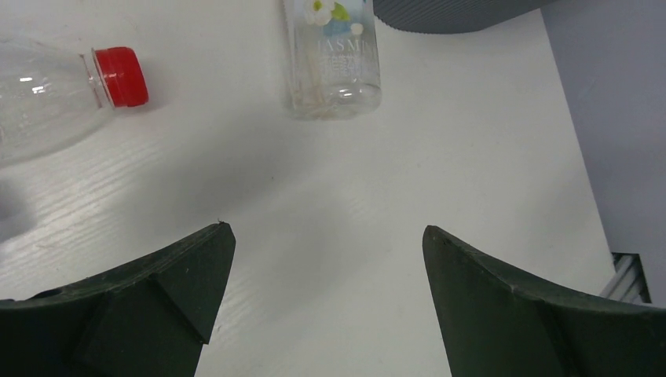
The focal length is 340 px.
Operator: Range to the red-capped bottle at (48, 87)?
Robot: 0.180m
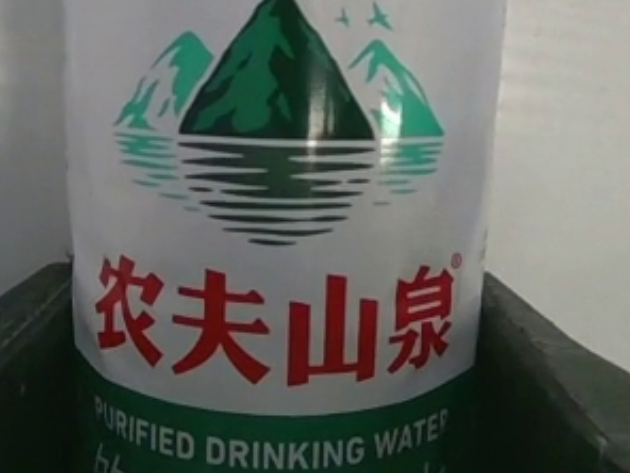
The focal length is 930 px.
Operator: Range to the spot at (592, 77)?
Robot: 0.193m
